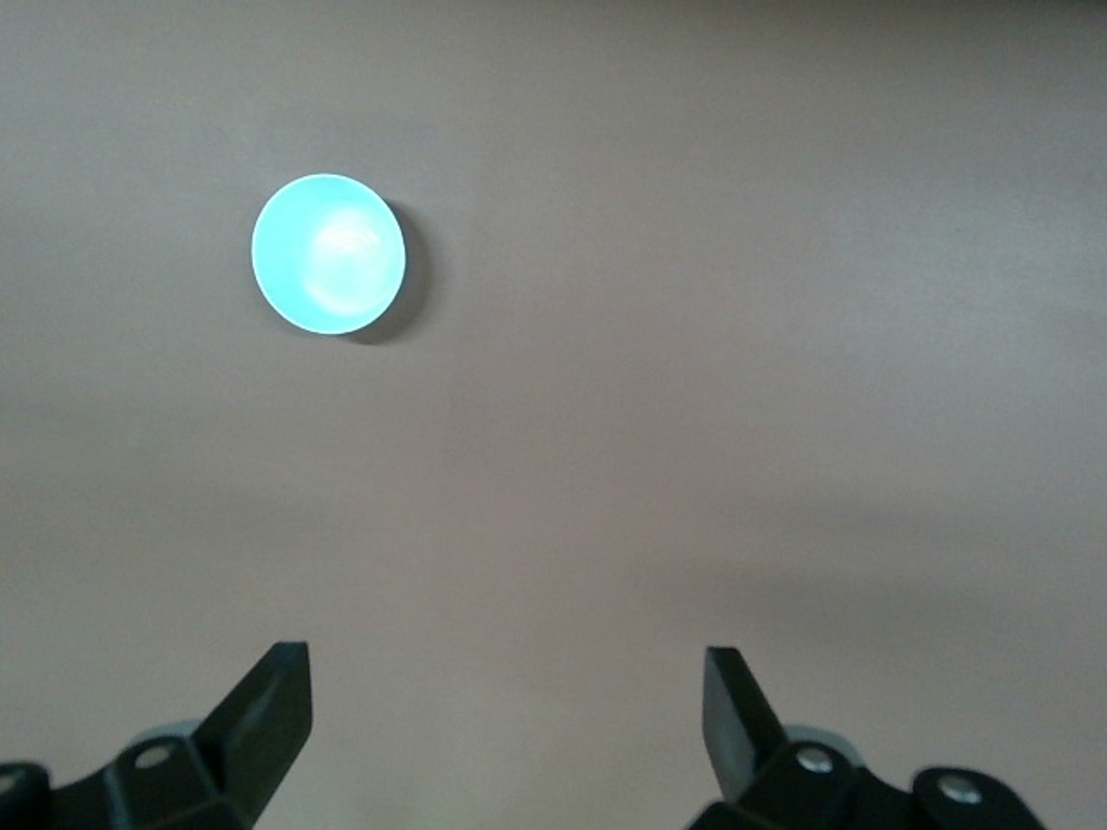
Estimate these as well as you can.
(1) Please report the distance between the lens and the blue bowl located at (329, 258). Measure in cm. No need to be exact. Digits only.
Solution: 55
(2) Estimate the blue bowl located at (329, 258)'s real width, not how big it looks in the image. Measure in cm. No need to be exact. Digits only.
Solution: 12
